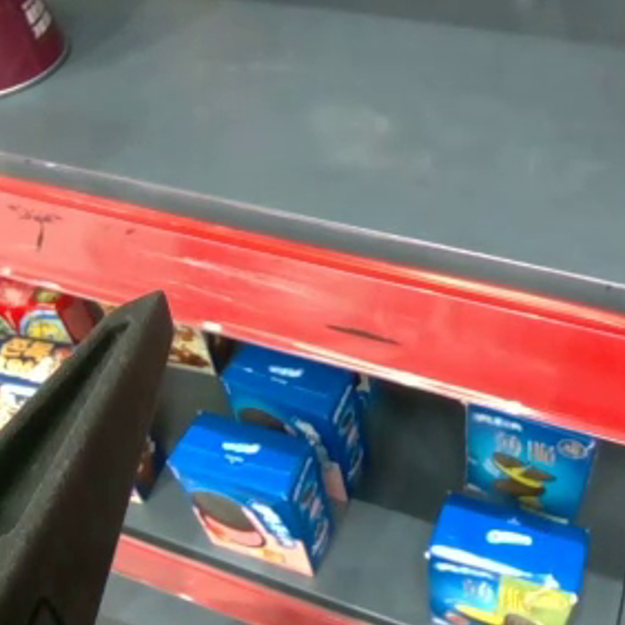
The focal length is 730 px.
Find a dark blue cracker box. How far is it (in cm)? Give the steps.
Location: (506, 559)
Endpoints: (429, 555), (576, 596)
Span in the image = √((576 - 429)² + (596 - 555)²) = 153 px
Actual span ≈ 9.9 cm
Depth = focal length × actual span / span in the image = 730 × 9.9 / 153 = 47.2 cm
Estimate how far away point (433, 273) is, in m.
0.238
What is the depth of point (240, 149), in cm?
28.2
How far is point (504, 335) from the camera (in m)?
0.233
